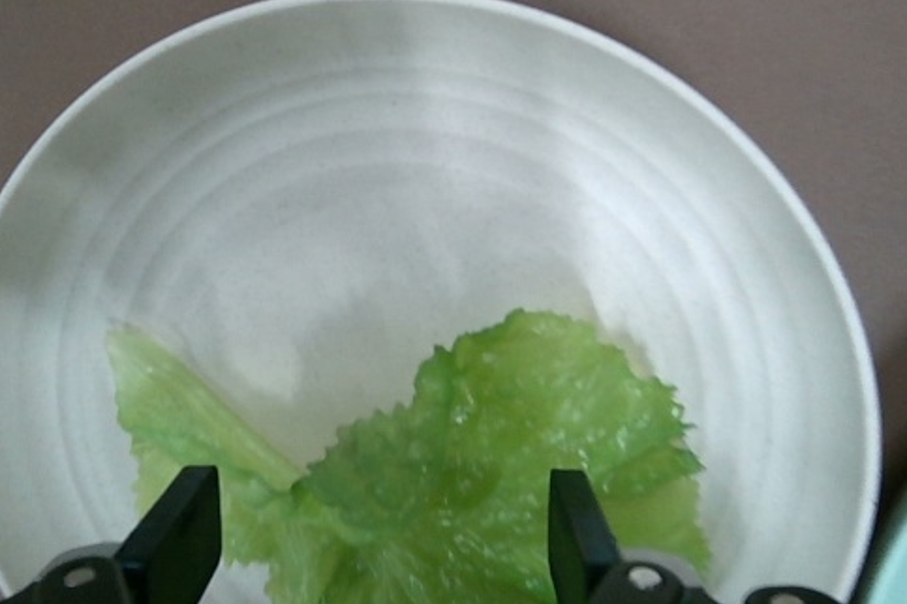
Input: Side of the cream plate near (323, 182) with respect to the end effector: left or right?
Output: Left.
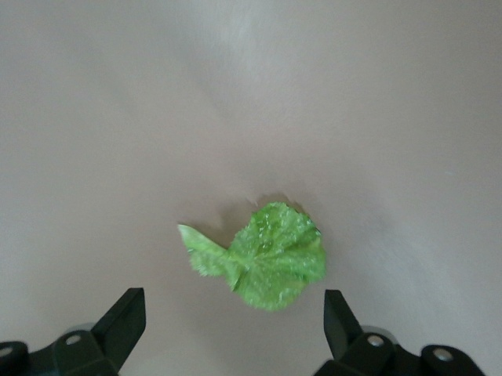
Input: Side of the lettuce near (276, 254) with respect to the end effector: left or right?
Output: Right.
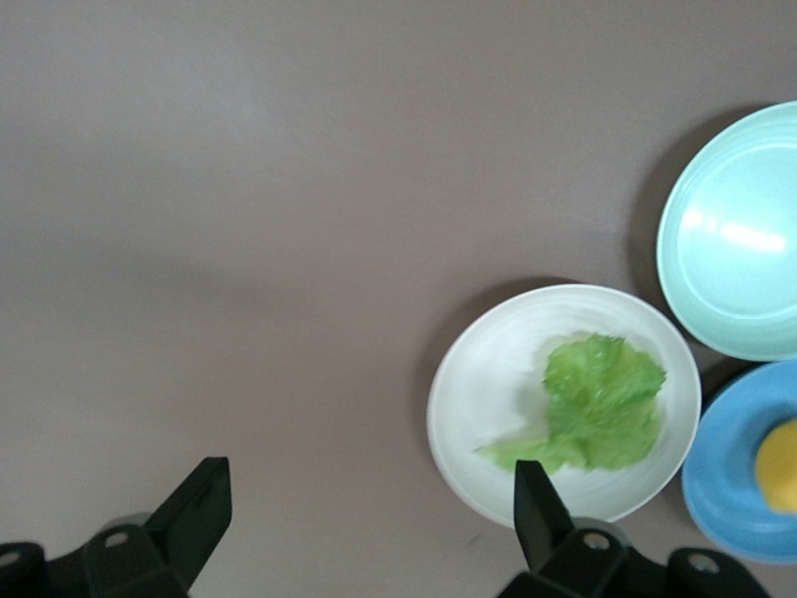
Input: Side of the lemon with respect to the end effector: left or right?
Output: Right.
